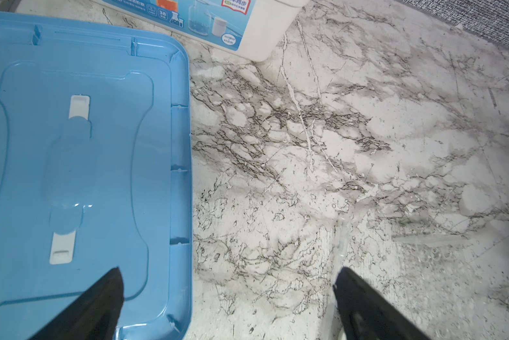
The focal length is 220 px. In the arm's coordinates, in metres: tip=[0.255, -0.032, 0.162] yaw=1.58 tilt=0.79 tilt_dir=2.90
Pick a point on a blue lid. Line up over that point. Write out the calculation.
Blue lid: at (49, 156)
Going straight down, the gripper lands at: (192, 250)
Offset right in the picture ≈ -0.151 m
Offset up in the picture ≈ 0.088 m
Picture right, in the arm's axes = (cos(yaw), sin(yaw)) = (cos(1.58), sin(1.58)) = (-0.009, 1.000)
Picture up, in the arm's axes = (-sin(yaw), cos(yaw)) = (-1.000, -0.009)
Move = offset right · picture right + offset up · picture up = -0.151 · (-0.009, 1.000) + 0.088 · (-1.000, -0.009) = (-0.087, -0.152) m
Target = tip + move = (0.255, -0.032) + (-0.087, -0.152) = (0.168, -0.184) m
Length of the move = √((-0.087)² + (-0.152)²) = 0.175 m
Already lined up (within 0.02 m)? 0.175 ≥ 0.02, so no
